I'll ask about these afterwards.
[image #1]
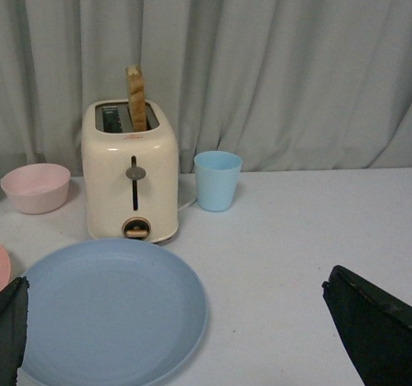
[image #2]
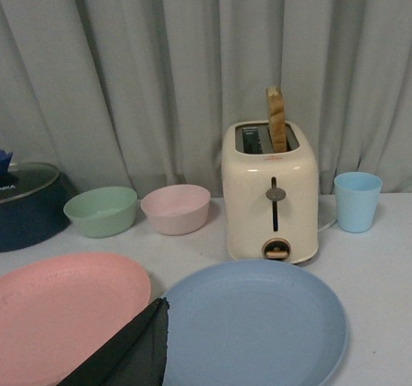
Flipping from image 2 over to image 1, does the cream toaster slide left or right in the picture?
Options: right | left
left
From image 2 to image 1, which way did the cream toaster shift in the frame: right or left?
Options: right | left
left
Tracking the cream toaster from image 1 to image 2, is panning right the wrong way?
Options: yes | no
no
